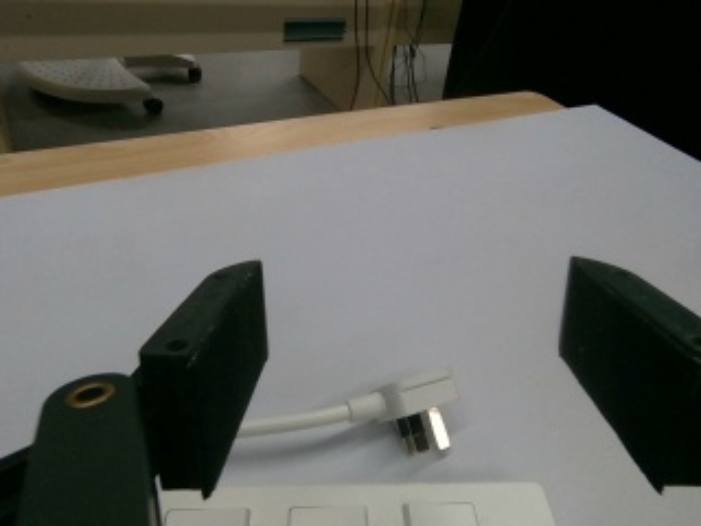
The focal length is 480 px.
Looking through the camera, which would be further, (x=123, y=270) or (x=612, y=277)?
(x=123, y=270)

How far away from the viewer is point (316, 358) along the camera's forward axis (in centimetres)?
26.5

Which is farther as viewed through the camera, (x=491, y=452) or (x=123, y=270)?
(x=123, y=270)

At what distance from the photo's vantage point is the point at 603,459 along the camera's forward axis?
0.24 metres

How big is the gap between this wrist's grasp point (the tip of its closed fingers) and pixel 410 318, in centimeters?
18.6

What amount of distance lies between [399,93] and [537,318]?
1793mm

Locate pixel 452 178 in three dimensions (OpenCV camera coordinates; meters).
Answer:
(0.093, -0.077, 0.433)

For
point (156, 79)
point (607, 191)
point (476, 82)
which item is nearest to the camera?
point (607, 191)

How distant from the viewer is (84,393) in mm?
70

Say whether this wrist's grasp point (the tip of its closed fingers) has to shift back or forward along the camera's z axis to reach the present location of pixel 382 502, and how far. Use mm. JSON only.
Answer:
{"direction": "forward", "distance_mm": 72}

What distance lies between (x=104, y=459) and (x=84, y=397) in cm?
1.6

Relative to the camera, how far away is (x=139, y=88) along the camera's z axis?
1.67 meters

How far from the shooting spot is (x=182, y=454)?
0.239 feet

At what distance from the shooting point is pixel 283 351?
266mm

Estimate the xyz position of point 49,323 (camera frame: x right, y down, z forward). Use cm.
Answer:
(-16.2, 3.2, 25.9)

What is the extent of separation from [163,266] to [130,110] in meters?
1.68

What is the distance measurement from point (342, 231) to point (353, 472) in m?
0.18

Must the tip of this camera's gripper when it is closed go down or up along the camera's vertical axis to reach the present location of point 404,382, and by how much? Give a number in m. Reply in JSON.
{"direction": "down", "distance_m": 0.047}

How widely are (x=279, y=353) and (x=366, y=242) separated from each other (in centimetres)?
11.8

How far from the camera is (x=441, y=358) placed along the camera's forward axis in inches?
10.87

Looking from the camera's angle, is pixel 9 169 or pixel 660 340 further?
pixel 9 169

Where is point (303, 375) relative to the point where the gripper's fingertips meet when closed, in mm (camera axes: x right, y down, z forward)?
(-38, 53, 142)

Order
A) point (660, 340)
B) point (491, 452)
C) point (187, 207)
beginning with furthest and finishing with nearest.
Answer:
point (187, 207) → point (491, 452) → point (660, 340)

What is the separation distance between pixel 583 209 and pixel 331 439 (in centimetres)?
32.4

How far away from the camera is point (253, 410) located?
236mm

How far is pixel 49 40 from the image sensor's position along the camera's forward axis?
1.23m

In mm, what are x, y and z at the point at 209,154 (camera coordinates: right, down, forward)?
(-130, -100, 442)
